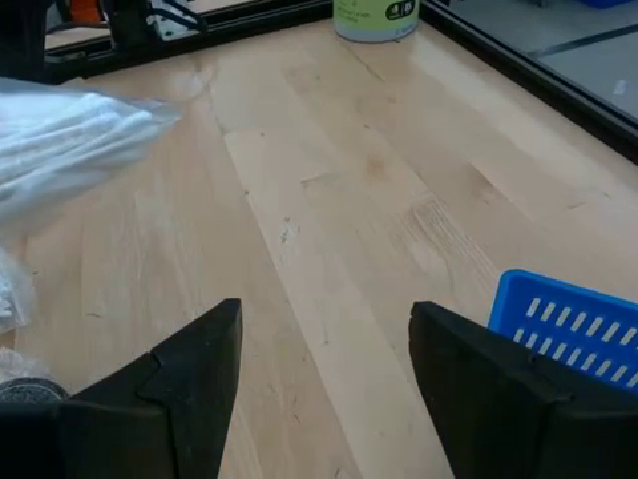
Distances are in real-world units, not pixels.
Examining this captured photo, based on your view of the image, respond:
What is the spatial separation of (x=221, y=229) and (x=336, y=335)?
12.9 centimetres

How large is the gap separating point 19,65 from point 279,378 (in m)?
0.200

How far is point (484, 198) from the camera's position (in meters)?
0.343

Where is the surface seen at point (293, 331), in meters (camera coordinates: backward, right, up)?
(-0.271, -0.017, -0.058)

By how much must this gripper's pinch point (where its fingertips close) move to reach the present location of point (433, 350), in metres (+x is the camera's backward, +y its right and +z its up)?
(0.017, 0.023, -0.004)

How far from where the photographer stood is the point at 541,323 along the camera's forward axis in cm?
23.7

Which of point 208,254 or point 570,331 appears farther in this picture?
point 208,254

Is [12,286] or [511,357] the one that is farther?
[12,286]

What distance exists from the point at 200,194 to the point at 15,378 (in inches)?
7.46

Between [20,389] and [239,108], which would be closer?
[20,389]

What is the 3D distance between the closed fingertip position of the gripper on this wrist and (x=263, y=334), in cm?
17.1

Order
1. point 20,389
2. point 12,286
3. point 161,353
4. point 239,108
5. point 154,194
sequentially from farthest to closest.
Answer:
point 239,108, point 154,194, point 12,286, point 20,389, point 161,353

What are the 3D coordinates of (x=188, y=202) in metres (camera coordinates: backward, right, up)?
(-0.357, -0.112, 0.031)

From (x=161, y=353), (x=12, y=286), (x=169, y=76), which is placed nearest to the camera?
(x=161, y=353)

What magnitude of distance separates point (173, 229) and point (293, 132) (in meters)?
0.155

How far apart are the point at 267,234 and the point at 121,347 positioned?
130mm

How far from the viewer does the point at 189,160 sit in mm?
395

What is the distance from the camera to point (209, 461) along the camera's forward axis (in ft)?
0.251

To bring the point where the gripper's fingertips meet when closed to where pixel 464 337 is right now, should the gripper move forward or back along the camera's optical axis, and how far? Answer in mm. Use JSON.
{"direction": "back", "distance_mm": 26}

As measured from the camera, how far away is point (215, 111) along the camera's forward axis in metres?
0.451

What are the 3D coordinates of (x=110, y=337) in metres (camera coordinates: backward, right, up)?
(-0.273, -0.138, -0.065)

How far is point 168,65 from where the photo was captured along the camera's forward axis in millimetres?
530

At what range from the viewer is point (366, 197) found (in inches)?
13.81

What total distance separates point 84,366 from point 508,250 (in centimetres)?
29.2

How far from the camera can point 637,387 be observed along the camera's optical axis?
0.240m

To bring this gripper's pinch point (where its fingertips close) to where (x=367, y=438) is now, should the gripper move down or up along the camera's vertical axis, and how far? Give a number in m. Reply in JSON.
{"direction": "down", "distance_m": 0.085}

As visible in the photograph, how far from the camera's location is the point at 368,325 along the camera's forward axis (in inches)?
10.76
